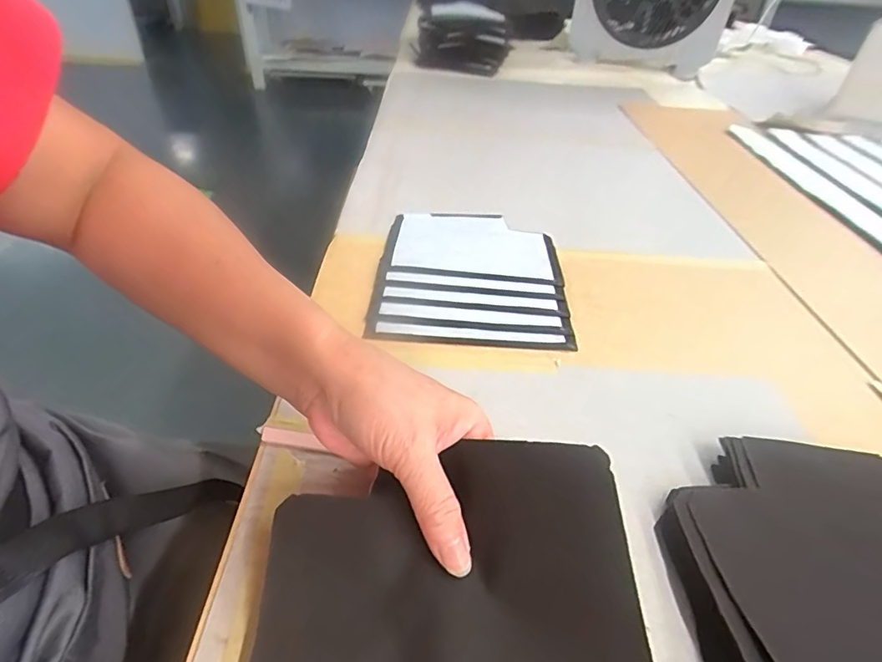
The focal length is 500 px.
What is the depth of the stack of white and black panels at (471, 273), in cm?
47.7
